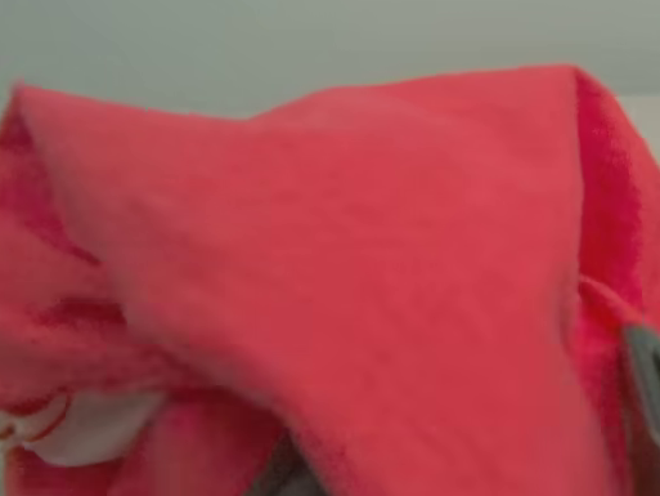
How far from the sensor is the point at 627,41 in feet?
2.860

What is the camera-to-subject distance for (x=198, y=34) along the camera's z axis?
0.612 m

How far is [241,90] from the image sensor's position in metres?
0.656

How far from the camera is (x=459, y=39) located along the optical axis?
74.0 cm

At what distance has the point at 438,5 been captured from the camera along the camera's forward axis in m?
0.705

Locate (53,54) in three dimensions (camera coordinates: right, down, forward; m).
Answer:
(-0.206, -0.147, 0.571)

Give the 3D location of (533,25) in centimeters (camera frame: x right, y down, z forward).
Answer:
(25.0, -28.2, 77.7)

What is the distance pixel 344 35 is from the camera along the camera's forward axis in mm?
675

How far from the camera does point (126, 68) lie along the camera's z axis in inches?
23.65

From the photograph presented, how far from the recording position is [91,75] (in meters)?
0.590

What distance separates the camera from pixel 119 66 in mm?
597
